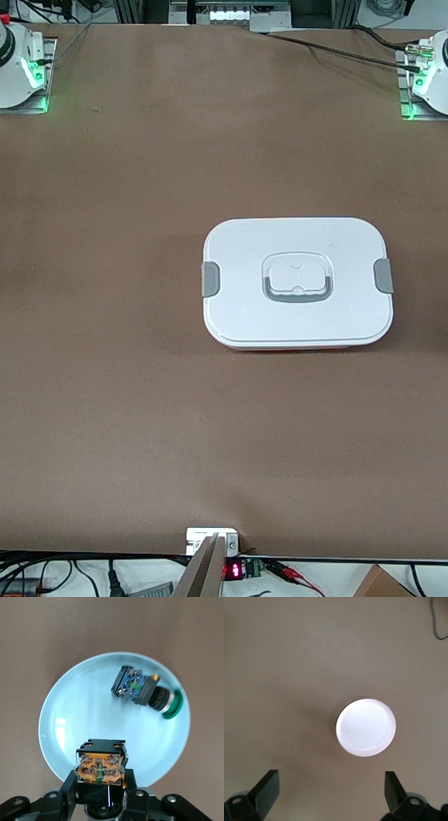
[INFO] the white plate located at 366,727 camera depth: 56.5 centimetres
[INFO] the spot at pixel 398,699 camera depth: 55.8 centimetres
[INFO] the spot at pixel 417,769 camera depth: 60.5 centimetres
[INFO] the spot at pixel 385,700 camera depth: 55.9 centimetres
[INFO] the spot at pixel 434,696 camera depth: 55.9 centimetres
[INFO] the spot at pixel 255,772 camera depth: 59.3 centimetres
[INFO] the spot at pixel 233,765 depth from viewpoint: 58.7 centimetres
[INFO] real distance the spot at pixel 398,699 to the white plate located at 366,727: 13.4 centimetres
